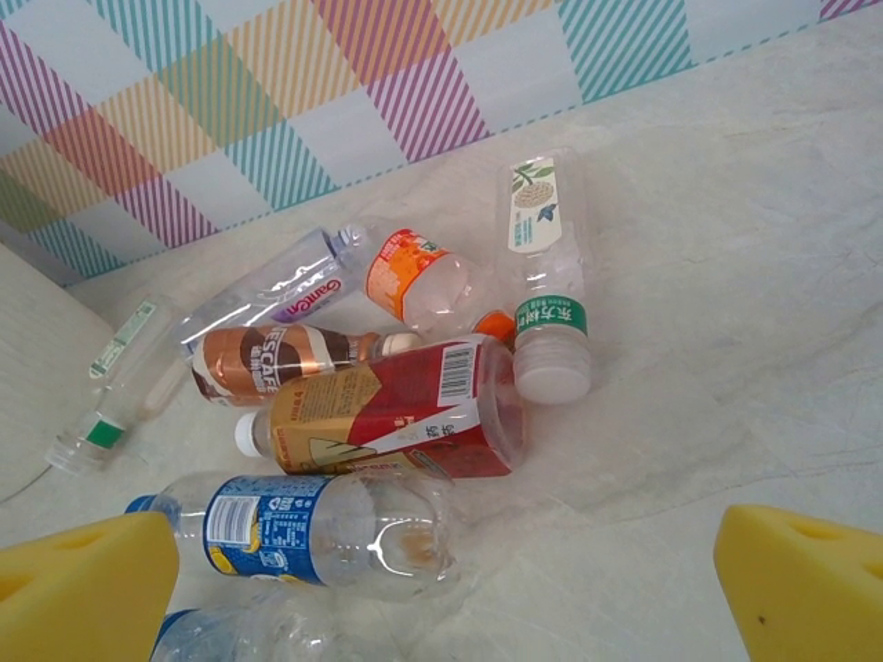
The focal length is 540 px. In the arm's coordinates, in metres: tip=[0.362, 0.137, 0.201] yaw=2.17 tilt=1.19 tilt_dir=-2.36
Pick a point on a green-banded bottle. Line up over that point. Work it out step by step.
Green-banded bottle: at (545, 269)
Going straight down, the gripper lands: below the image
Offset right in the image: about 0.005 m
Offset up in the image: about 0.189 m
Image right, in the arm's axes = (cos(yaw), sin(yaw)) = (cos(2.17), sin(2.17)) = (-0.564, 0.826)
Image up, in the arm's axes = (-sin(yaw), cos(yaw)) = (-0.826, -0.564)
Move = offset right * image right + offset up * image up = 0.005 * (-0.564, 0.826) + 0.189 * (-0.826, -0.564) = (-0.159, -0.102) m
Target = tip + move = (0.362, 0.137) + (-0.159, -0.102) = (0.203, 0.035) m
Distance to move = sqrt((-0.159)^2 + (-0.102)^2) = 0.189 m
Lined up before moving (within 0.02 m)? 0.189 >= 0.02, so no
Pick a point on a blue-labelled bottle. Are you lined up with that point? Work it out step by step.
Blue-labelled bottle: at (276, 531)
Going straight down, the gripper lands: below the image
Offset right in the image: about -0.151 m
Offset up in the image: about 0.064 m
Image right, in the arm's axes = (cos(yaw), sin(yaw)) = (cos(2.17), sin(2.17)) = (-0.564, 0.826)
Image up, in the arm's axes = (-sin(yaw), cos(yaw)) = (-0.826, -0.564)
Move = offset right * image right + offset up * image up = -0.151 * (-0.564, 0.826) + 0.064 * (-0.826, -0.564) = (0.032, -0.161) m
Target = tip + move = (0.362, 0.137) + (0.032, -0.161) = (0.394, -0.024) m
Distance to move = sqrt(0.032^2 + (-0.161)^2) = 0.164 m
Lined up (within 0.02 m)? 0.164 >= 0.02, so no
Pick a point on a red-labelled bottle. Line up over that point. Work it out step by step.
Red-labelled bottle: at (415, 406)
Going straight down, the gripper lands: below the image
Offset right in the image: about -0.069 m
Offset up in the image: about 0.111 m
Image right, in the arm's axes = (cos(yaw), sin(yaw)) = (cos(2.17), sin(2.17)) = (-0.564, 0.826)
Image up, in the arm's axes = (-sin(yaw), cos(yaw)) = (-0.826, -0.564)
Move = offset right * image right + offset up * image up = -0.069 * (-0.564, 0.826) + 0.111 * (-0.826, -0.564) = (-0.053, -0.120) m
Target = tip + move = (0.362, 0.137) + (-0.053, -0.120) = (0.309, 0.017) m
Distance to move = sqrt((-0.053)^2 + (-0.120)^2) = 0.131 m
Lined up before moving (within 0.02 m)? 0.131 >= 0.02, so no
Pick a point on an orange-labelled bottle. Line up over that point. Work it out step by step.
Orange-labelled bottle: at (415, 276)
Going straight down, the gripper lands: below the image
Offset right in the image: about -0.077 m
Offset up in the image: about 0.216 m
Image right, in the arm's axes = (cos(yaw), sin(yaw)) = (cos(2.17), sin(2.17)) = (-0.564, 0.826)
Image up, in the arm's axes = (-sin(yaw), cos(yaw)) = (-0.826, -0.564)
Move = offset right * image right + offset up * image up = -0.077 * (-0.564, 0.826) + 0.216 * (-0.826, -0.564) = (-0.135, -0.185) m
Target = tip + move = (0.362, 0.137) + (-0.135, -0.185) = (0.227, -0.048) m
Distance to move = sqrt((-0.135)^2 + (-0.185)^2) = 0.229 m
Lined up before moving (within 0.02 m)? 0.229 >= 0.02, so no
